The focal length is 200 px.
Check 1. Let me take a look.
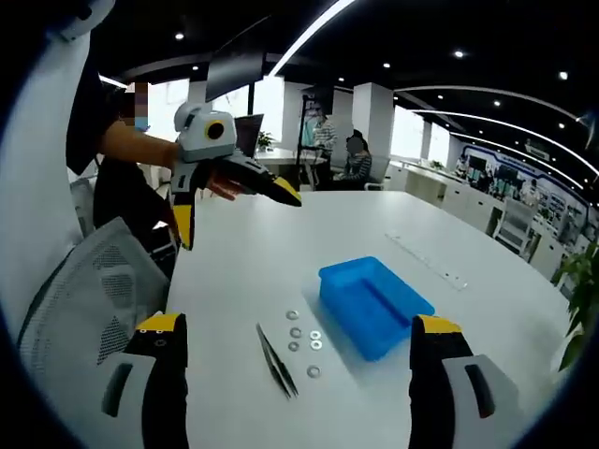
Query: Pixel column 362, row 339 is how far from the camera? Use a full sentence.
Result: From the look of it, pixel column 362, row 339 is 22.5 cm from the camera.
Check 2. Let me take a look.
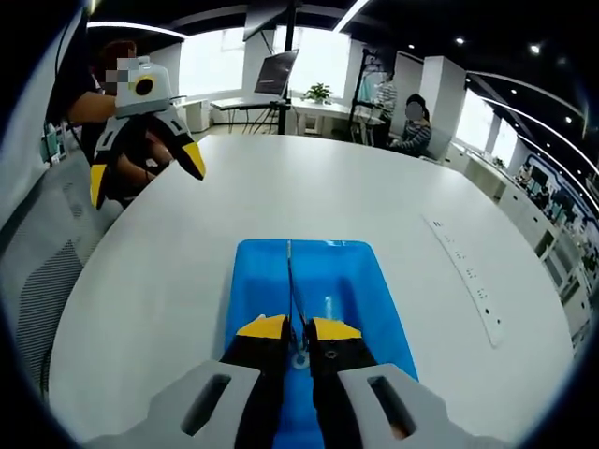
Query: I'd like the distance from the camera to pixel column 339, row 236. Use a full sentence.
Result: Along the camera's viewing axis, pixel column 339, row 236 is 26.9 cm out.
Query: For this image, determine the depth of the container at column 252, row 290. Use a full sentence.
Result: The distance from the camera to the container at column 252, row 290 is 18.4 cm.
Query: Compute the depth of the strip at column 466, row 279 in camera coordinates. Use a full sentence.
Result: Relative to the camera, the strip at column 466, row 279 sits at a depth of 22.1 cm.
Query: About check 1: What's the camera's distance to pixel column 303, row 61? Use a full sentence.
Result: The scene depth at pixel column 303, row 61 is 295.1 cm.
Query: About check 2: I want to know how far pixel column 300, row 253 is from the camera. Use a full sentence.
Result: The camera is separated from pixel column 300, row 253 by 18.1 cm.
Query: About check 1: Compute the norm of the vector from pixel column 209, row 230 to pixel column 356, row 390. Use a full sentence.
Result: The vector from pixel column 209, row 230 to pixel column 356, row 390 has a length of 51.3 cm.
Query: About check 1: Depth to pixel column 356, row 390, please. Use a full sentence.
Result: In camera coordinates, pixel column 356, row 390 has a depth of 17.4 cm.
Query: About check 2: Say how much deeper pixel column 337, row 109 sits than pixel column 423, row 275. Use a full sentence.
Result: Measured from the camera, pixel column 337, row 109 sits behind pixel column 423, row 275 by 171.1 cm.
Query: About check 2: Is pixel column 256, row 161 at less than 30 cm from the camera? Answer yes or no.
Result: no
